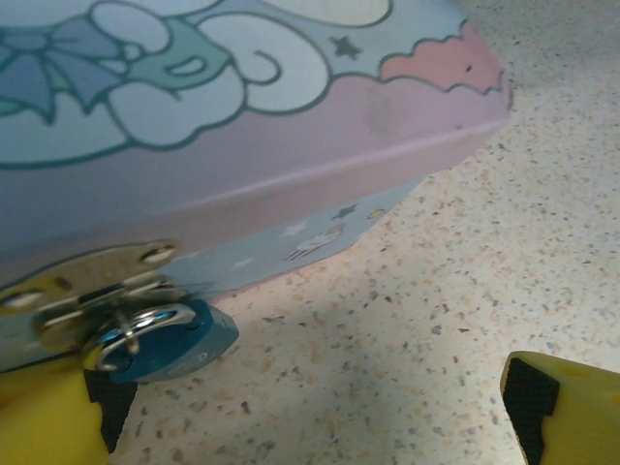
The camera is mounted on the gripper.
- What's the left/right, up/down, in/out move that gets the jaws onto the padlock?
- 1.2 inches left; 0.8 inches up; 0.5 inches back
